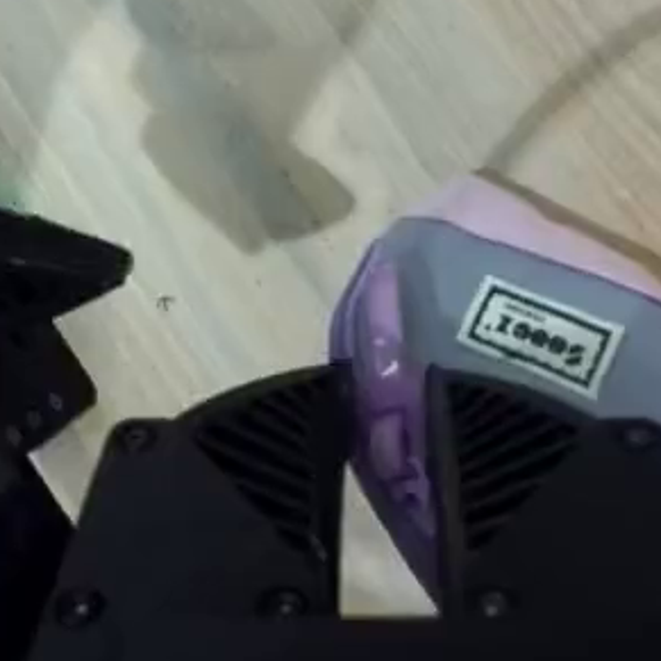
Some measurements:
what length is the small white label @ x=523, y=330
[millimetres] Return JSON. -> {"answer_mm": 40}
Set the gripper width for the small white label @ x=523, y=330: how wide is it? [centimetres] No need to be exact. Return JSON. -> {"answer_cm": 2}
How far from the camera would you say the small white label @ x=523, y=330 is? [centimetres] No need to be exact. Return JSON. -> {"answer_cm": 23}
